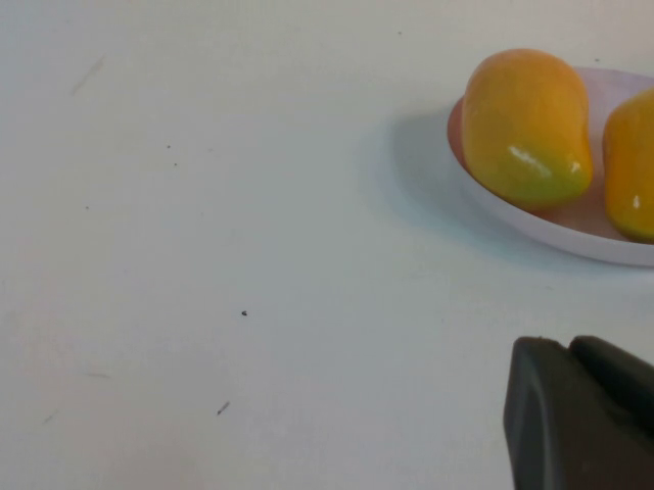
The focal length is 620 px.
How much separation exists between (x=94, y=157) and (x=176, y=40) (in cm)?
16.2

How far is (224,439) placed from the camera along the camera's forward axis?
24.2cm

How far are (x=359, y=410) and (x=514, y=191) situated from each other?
0.14 meters

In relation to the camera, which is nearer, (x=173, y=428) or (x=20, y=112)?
(x=173, y=428)

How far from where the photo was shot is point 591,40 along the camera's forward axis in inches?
18.90

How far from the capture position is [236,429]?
0.805 ft

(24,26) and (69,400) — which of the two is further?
(24,26)

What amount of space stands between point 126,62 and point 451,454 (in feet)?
1.25

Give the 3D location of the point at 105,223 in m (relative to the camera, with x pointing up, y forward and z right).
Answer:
(0.017, 0.338, -0.118)

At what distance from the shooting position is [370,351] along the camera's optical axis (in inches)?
10.67

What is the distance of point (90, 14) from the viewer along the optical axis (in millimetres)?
536

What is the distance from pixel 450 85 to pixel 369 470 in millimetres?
296

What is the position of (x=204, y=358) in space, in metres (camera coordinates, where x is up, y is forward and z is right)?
(-0.046, 0.271, -0.052)

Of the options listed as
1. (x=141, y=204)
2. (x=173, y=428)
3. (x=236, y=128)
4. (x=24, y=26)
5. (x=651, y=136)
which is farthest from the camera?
(x=24, y=26)

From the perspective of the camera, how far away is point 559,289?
0.968ft

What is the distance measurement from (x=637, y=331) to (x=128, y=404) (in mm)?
221

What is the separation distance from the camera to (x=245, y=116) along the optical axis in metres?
0.41

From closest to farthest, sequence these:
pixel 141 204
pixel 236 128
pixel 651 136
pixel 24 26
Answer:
pixel 651 136
pixel 141 204
pixel 236 128
pixel 24 26

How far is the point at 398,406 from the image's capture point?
251 millimetres

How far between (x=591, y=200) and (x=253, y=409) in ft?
0.67

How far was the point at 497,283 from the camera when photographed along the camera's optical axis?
299mm

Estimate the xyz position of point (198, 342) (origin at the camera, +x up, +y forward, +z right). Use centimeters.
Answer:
(-4.0, 27.7, -5.6)

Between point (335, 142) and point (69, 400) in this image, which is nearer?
point (69, 400)
